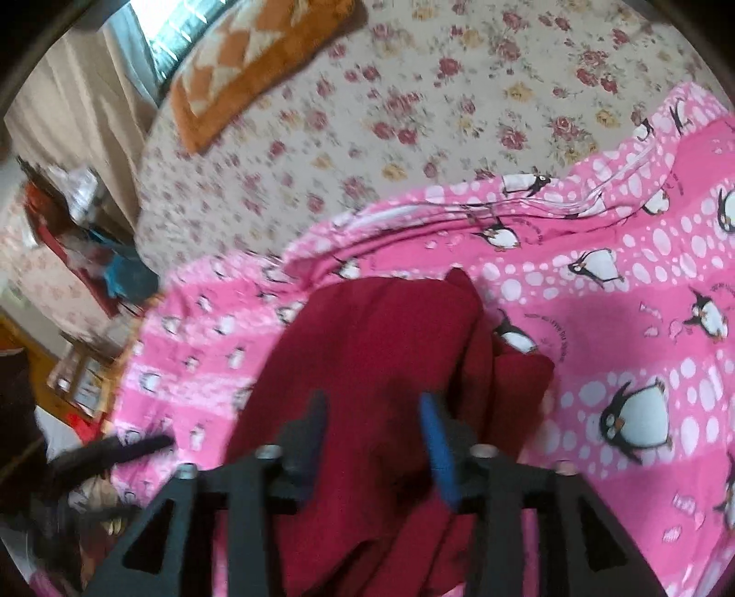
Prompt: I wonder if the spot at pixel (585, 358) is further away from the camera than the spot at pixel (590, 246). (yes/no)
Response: No.

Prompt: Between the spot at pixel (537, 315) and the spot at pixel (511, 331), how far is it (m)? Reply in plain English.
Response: I'd say 0.026 m.

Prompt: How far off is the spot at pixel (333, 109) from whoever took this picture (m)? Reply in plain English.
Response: Roughly 0.279 m.

